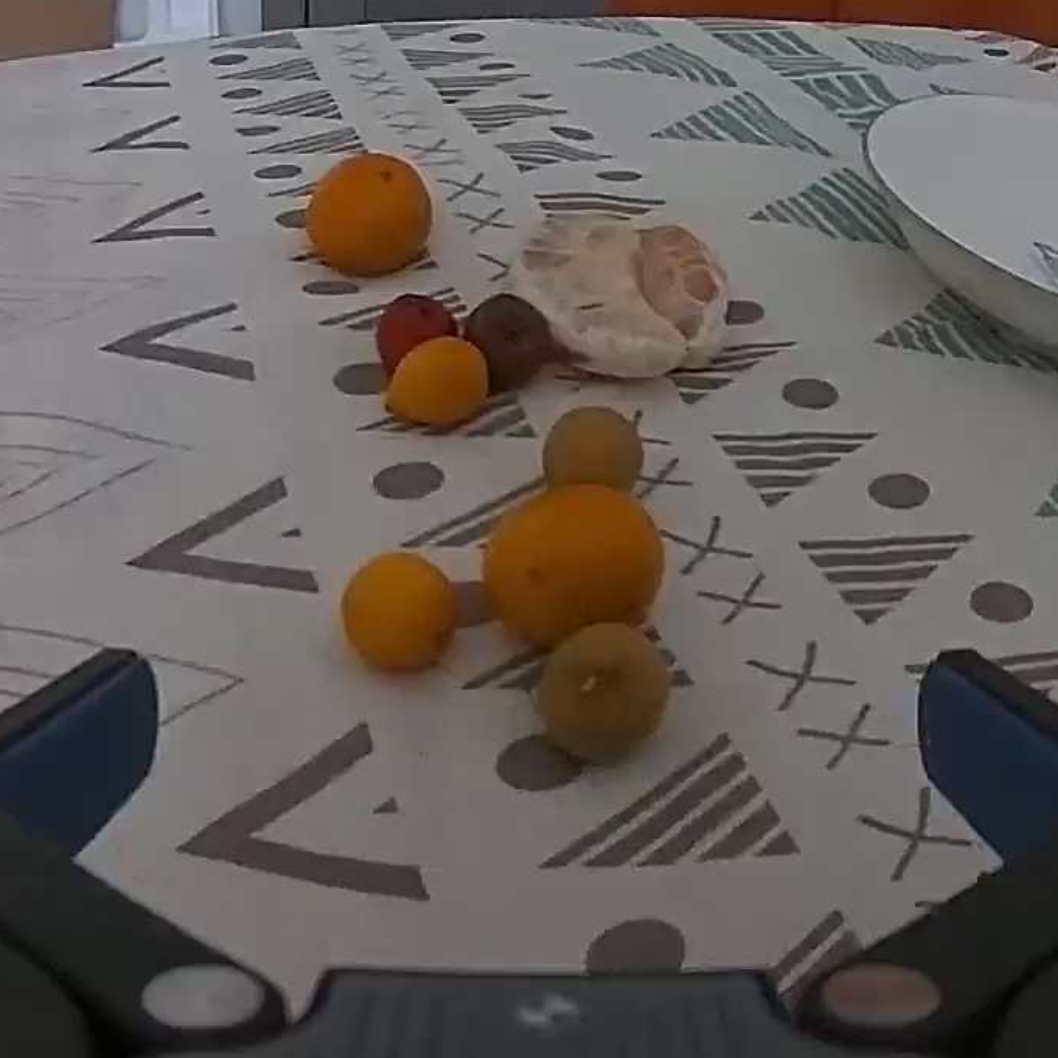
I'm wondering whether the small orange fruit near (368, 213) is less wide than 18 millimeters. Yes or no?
No.
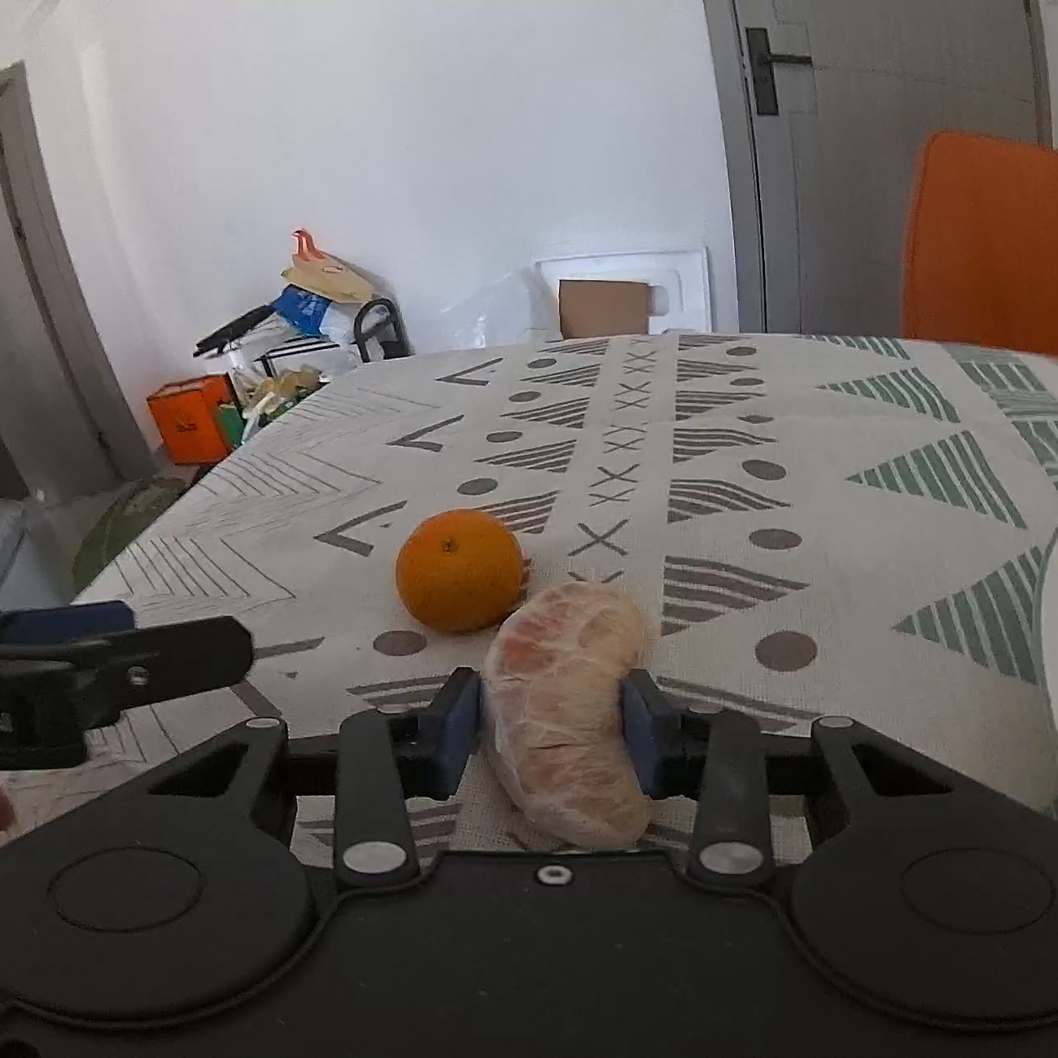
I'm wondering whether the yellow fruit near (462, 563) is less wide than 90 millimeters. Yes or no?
Yes.
